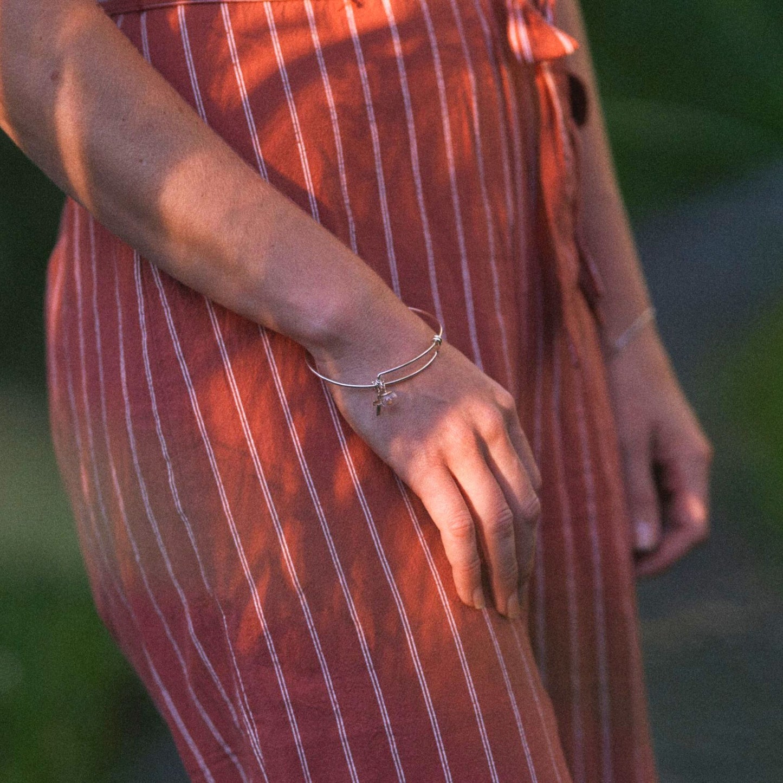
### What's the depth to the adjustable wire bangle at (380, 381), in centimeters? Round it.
It's 68 centimeters away.

